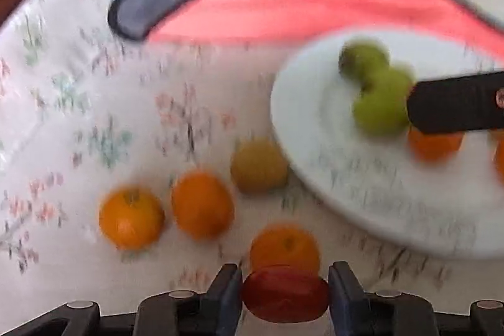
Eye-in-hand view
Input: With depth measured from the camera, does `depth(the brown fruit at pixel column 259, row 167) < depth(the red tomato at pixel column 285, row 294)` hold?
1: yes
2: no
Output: 2: no
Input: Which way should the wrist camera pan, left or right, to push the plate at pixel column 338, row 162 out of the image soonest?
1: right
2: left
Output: 2: left
